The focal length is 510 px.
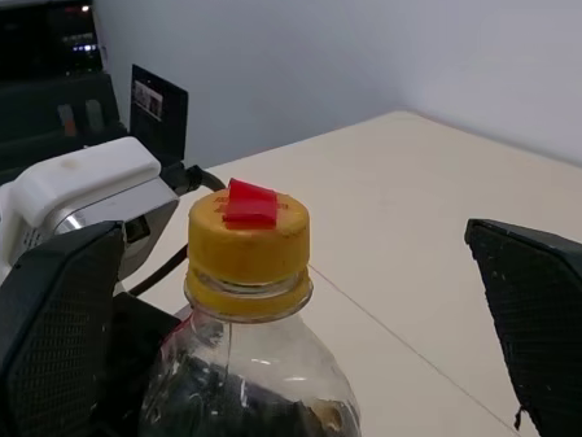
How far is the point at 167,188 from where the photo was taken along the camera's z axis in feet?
0.48

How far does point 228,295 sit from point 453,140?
2.198 ft

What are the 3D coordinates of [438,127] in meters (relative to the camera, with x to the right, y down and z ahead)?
(0.216, -0.135, 0.768)

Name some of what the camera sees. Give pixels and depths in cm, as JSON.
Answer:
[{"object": "yellow cap", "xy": [249, 237], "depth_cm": 10.5}]

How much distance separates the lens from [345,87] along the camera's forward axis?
90.5cm

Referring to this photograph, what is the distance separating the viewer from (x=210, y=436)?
119 millimetres

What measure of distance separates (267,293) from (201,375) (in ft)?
0.09

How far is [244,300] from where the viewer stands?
0.11m

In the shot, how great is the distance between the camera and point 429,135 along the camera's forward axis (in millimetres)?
749

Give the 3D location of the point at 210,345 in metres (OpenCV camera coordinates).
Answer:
(-0.019, 0.030, 0.121)

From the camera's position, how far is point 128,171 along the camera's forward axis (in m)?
0.14

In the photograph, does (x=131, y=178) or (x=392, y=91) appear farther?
(x=392, y=91)

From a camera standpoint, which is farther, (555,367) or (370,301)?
(370,301)

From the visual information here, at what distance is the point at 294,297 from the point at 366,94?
802 millimetres

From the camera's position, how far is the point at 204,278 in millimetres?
115

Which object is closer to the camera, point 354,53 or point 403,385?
point 403,385

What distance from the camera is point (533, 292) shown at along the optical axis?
85mm

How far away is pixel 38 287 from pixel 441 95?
770mm
